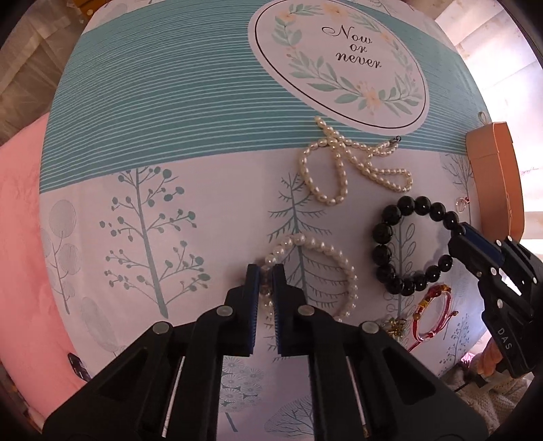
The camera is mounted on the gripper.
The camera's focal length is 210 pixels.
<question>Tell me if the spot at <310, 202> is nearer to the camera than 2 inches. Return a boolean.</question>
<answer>False</answer>
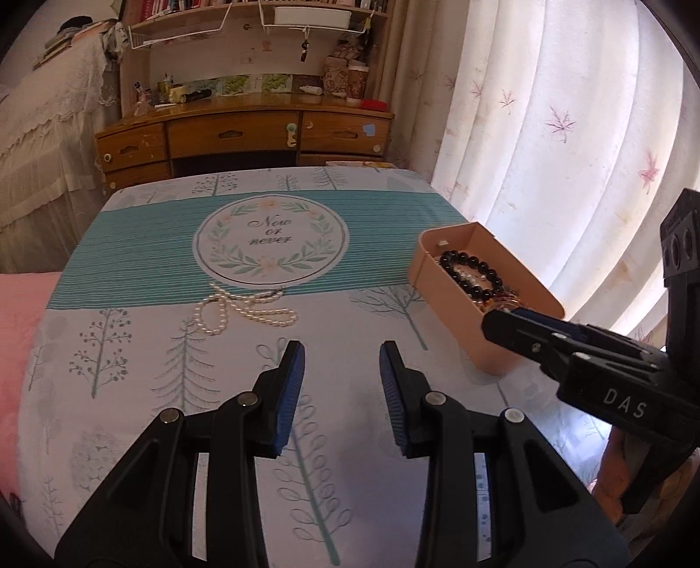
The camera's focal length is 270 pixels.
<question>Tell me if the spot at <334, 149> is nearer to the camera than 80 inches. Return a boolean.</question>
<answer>True</answer>
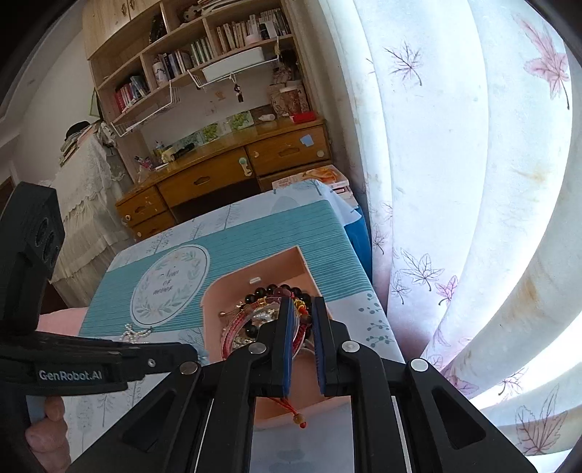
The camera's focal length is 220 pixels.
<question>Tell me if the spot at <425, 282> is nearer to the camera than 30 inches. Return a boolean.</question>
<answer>True</answer>
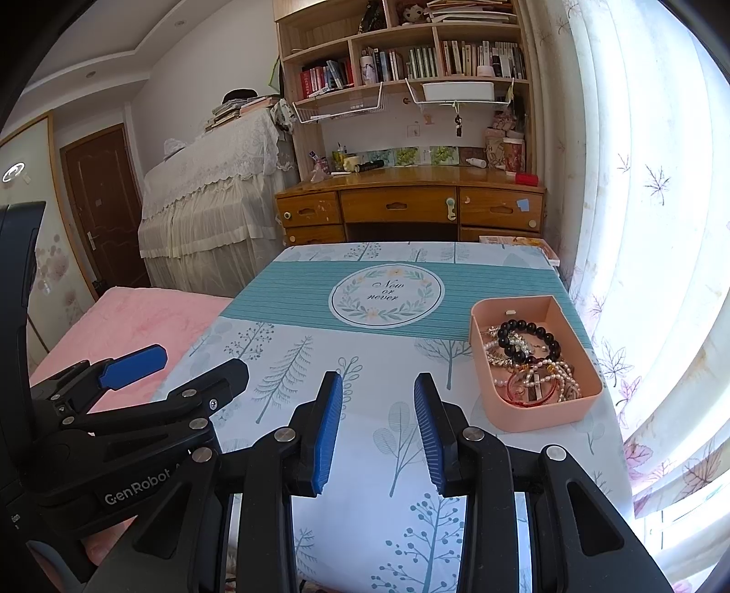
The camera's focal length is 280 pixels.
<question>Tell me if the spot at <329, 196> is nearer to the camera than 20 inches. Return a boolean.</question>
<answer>False</answer>
